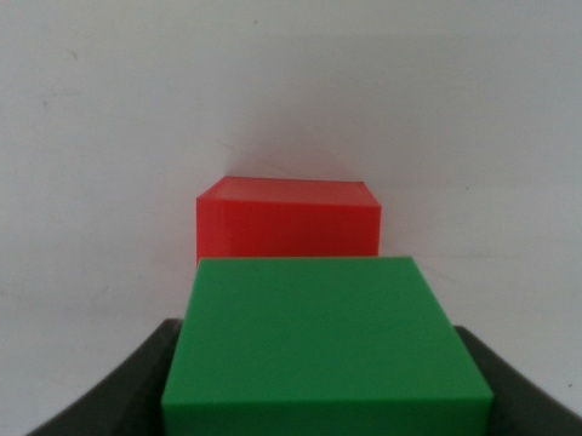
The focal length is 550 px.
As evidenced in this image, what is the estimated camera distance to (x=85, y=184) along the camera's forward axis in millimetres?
196

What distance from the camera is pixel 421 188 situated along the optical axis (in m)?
0.194

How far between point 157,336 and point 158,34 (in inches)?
4.59

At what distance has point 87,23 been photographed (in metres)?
0.185

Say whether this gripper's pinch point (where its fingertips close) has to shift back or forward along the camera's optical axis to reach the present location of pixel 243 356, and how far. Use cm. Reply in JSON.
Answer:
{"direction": "back", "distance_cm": 2.8}

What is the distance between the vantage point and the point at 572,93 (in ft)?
0.614

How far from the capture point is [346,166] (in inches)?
7.59

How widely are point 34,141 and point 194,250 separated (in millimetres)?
68

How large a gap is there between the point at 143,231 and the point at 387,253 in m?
0.089

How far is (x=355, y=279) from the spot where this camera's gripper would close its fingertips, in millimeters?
21

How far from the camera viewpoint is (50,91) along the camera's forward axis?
18.9 centimetres

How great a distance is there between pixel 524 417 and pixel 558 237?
0.132 m

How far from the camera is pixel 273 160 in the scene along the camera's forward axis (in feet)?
0.633

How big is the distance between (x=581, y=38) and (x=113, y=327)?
19.3 centimetres

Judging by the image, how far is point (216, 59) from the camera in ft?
0.612

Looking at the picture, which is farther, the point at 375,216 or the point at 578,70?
the point at 578,70

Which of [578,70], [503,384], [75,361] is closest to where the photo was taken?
[503,384]

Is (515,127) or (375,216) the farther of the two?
(515,127)

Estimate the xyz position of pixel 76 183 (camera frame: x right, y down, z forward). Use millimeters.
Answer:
(-77, -12, 196)

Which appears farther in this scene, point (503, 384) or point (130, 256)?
point (130, 256)

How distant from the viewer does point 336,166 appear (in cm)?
19.3

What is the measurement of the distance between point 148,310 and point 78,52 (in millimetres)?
95

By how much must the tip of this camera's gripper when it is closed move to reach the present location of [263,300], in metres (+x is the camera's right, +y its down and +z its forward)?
(-0.010, -0.015, -0.011)

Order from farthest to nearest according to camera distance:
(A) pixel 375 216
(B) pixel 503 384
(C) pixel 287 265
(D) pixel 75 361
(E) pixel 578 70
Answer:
1. (D) pixel 75 361
2. (E) pixel 578 70
3. (A) pixel 375 216
4. (C) pixel 287 265
5. (B) pixel 503 384

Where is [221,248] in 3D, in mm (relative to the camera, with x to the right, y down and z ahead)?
(-19, 9, 152)

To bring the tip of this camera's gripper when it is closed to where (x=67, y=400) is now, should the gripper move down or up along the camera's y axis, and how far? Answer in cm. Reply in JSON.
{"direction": "down", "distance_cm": 4.0}

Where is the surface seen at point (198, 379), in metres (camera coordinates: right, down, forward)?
(-0.014, 0.025, 0.086)
